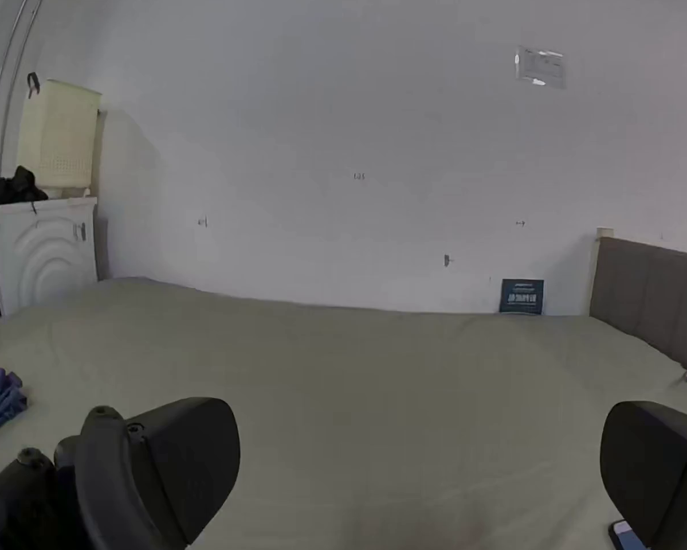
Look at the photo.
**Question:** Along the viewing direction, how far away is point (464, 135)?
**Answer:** 102.6 cm

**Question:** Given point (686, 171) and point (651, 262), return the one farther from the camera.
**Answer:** point (686, 171)

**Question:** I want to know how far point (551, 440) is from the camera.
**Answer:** 41.8 cm

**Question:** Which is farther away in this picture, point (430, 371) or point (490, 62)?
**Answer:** point (490, 62)

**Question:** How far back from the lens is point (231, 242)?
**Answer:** 126.2 cm

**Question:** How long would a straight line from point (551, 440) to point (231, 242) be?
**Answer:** 121.3 cm

